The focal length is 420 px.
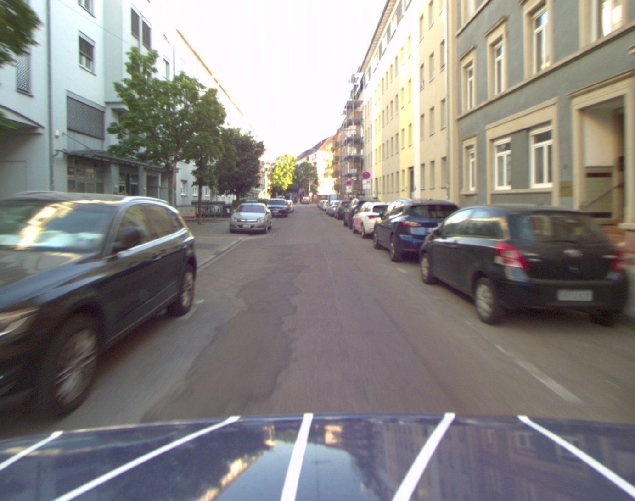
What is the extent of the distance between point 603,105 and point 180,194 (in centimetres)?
2925

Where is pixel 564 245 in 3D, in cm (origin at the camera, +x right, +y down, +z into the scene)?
(290, -7, 500)

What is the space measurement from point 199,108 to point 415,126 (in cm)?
1288

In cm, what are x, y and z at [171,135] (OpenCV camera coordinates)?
(-626, -495, 1736)

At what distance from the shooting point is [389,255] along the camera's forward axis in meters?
10.9

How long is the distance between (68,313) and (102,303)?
481 mm

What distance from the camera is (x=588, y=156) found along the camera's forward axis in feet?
32.5

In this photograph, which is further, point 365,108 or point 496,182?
point 365,108

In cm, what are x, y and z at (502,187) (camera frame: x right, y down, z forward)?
(638, -220, 1437)

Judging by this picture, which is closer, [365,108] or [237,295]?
[237,295]

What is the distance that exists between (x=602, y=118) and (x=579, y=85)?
0.96 metres

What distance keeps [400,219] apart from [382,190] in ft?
87.4

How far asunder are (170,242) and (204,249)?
8658mm

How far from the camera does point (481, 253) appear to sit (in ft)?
17.6

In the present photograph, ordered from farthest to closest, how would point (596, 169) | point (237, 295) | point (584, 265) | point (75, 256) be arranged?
point (596, 169), point (237, 295), point (584, 265), point (75, 256)

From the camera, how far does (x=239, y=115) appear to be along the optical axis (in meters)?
62.4

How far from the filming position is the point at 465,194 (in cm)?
1737

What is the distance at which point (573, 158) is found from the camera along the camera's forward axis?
33.1ft

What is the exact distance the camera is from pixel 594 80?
916cm

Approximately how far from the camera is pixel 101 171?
20.9 metres

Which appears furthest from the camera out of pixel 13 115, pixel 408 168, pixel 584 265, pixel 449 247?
pixel 408 168

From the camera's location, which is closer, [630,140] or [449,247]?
[449,247]

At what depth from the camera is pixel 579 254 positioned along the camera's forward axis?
480 centimetres
